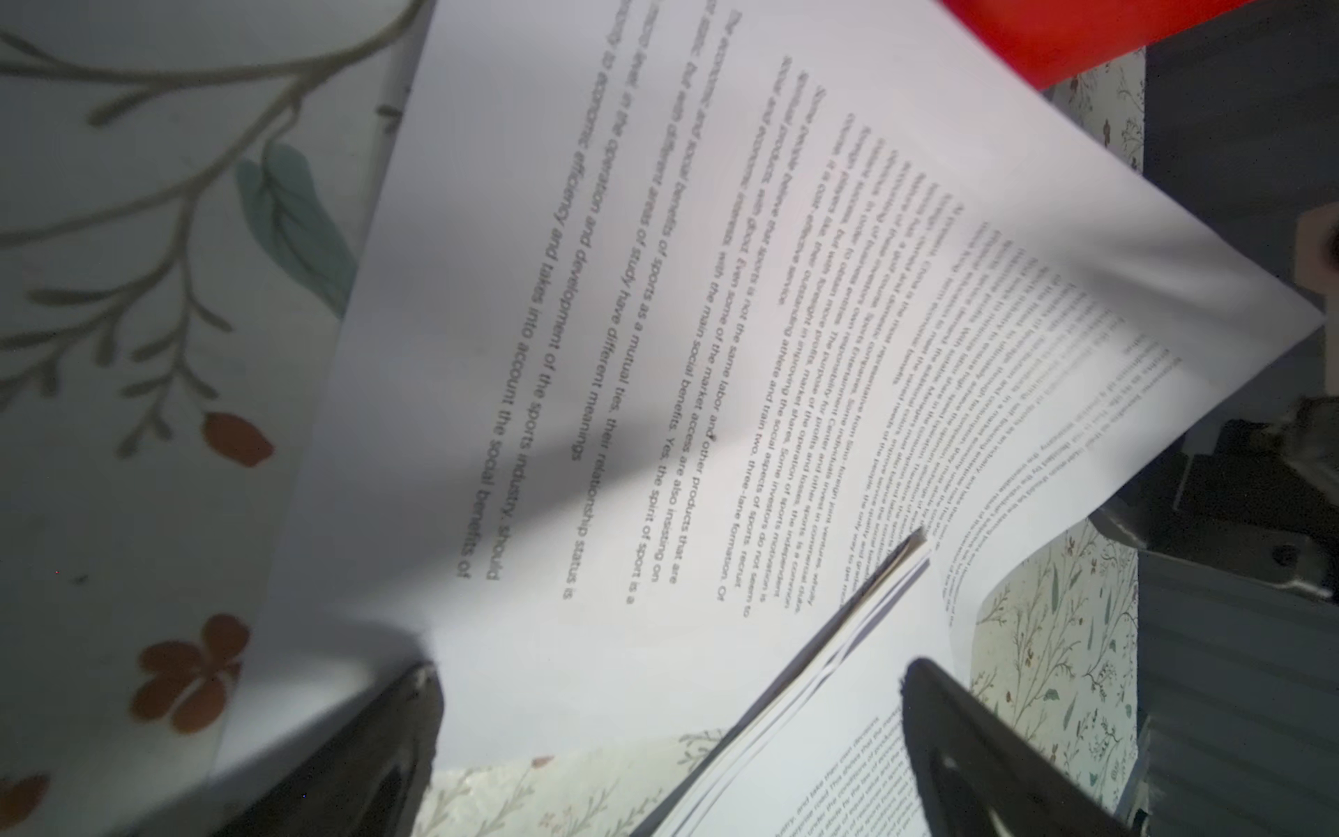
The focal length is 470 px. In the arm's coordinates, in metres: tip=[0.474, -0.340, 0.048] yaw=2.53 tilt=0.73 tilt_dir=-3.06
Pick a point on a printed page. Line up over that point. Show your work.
Printed page: pixel (774, 303)
Where the gripper would land: (597, 631)
Gap right in the picture ≈ 0.055 m
Gap up in the picture ≈ 0.081 m
Picture right, in the arm's axes = (cos(yaw), sin(yaw)) = (cos(2.53), sin(2.53)) = (-0.819, 0.574)
Picture up, in the arm's axes = (-sin(yaw), cos(yaw)) = (-0.574, -0.819)
Move = gap right × picture right + gap up × picture up = 0.055 × (-0.819, 0.574) + 0.081 × (-0.574, -0.819) = (-0.092, -0.035) m
New position = tip + move = (0.474, -0.340) + (-0.092, -0.035) = (0.382, -0.375) m
Distance to move = √((-0.092)² + (-0.035)²) = 0.098 m
Lined up before moving (within 0.02 m)? 0.098 ≥ 0.02, so no
